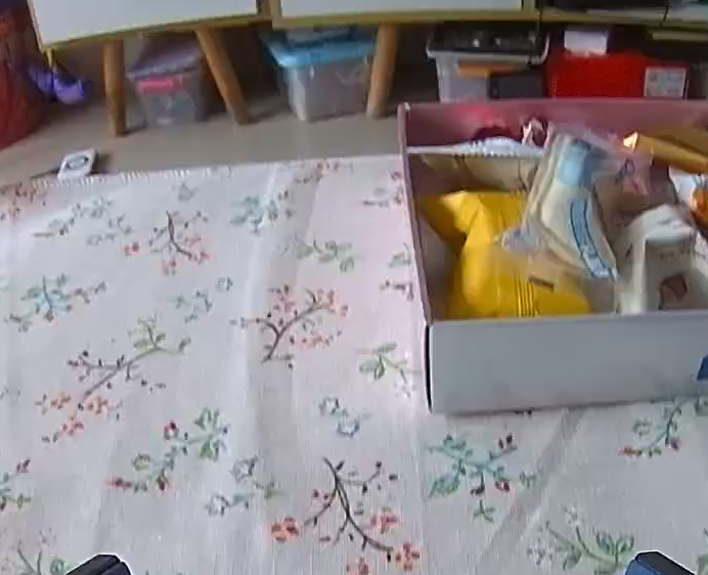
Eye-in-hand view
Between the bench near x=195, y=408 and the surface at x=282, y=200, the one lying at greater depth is the surface at x=282, y=200.
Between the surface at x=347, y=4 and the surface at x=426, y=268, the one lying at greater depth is the surface at x=347, y=4.
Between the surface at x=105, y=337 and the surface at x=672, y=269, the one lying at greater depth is the surface at x=105, y=337.
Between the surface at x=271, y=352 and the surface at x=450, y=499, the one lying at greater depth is the surface at x=271, y=352.
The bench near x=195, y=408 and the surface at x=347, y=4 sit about 91.7 centimetres from each other.
